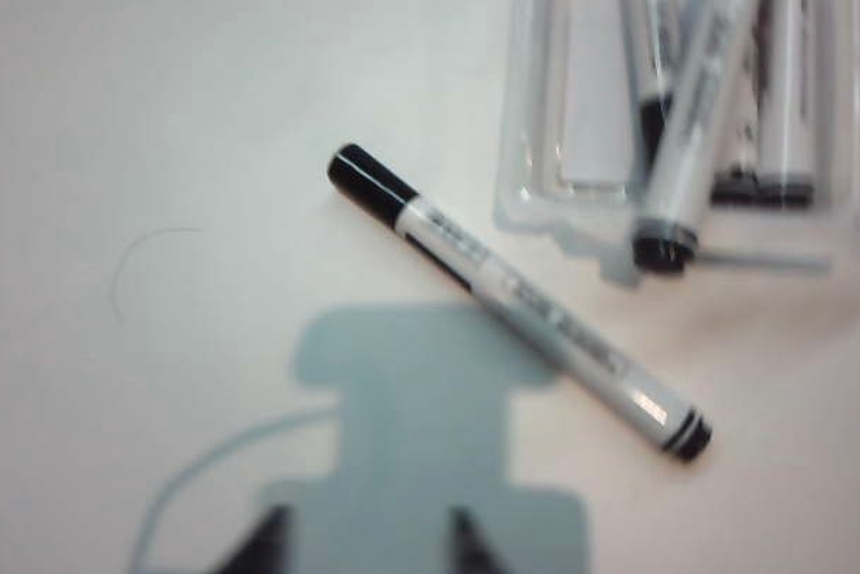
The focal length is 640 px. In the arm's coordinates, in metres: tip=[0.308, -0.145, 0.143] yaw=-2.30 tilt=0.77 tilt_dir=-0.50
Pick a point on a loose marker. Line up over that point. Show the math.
Loose marker: pixel (518, 304)
Going straight down, the gripper lands at: (473, 482)
Offset right in the image ≈ 0.016 m
Offset up in the image ≈ 0.053 m
Image right, in the arm's axes = (cos(yaw), sin(yaw)) = (cos(-2.30), sin(-2.30)) = (-0.666, -0.746)
Image up, in the arm's axes = (-sin(yaw), cos(yaw)) = (0.746, -0.666)
Move = offset right * image right + offset up * image up = 0.016 * (-0.666, -0.746) + 0.053 * (0.746, -0.666) = (0.029, -0.047) m
Goal = tip + move = (0.308, -0.145) + (0.029, -0.047) = (0.337, -0.192) m
Distance to move = sqrt(0.029^2 + (-0.047)^2) = 0.055 m
Lined up before moving (within 0.02 m)? 0.055 >= 0.02, so no
